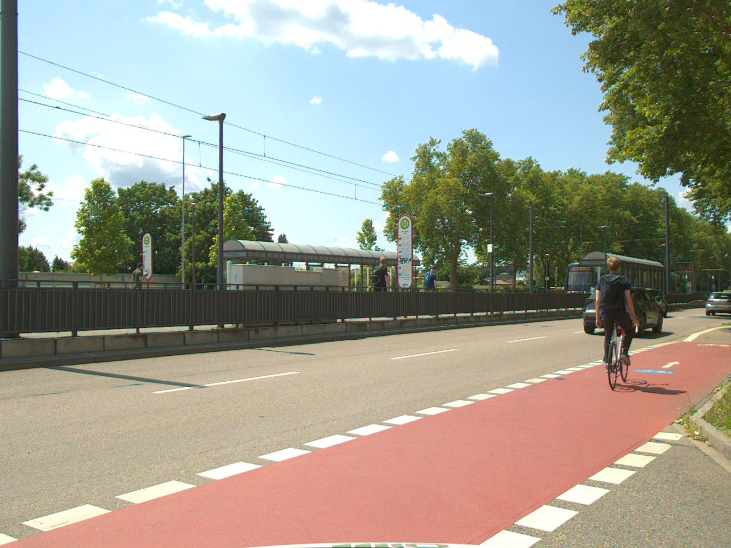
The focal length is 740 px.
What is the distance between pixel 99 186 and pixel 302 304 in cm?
3616

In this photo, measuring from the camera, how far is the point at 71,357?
40.5 ft

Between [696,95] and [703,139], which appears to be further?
[703,139]

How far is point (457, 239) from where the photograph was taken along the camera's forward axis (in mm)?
78472

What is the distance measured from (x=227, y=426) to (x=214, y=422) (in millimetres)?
185

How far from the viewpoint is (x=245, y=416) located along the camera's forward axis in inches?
320

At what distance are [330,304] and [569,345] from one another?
622 centimetres

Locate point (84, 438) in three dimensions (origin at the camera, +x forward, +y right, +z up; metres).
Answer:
(6.84, -2.62, -1.46)

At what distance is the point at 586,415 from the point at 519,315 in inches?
899

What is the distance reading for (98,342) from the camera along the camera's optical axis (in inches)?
522

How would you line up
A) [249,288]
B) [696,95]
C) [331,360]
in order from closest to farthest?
[331,360] < [249,288] < [696,95]

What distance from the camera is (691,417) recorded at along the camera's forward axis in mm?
8355

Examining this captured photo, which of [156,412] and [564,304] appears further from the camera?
[564,304]

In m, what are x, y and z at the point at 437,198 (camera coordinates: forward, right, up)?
(76.23, 7.46, 7.46)

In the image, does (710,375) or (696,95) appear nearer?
(710,375)

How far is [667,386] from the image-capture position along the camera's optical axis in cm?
1107

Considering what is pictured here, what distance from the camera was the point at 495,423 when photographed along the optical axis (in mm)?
7960

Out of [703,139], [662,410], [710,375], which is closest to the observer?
[662,410]

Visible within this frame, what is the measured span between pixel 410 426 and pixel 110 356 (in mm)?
7138

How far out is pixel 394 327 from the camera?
22.1 meters

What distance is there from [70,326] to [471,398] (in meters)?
7.39

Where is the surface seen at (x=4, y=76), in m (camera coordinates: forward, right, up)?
(12.41, -6.14, 3.20)

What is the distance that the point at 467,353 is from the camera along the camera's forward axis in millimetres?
16031
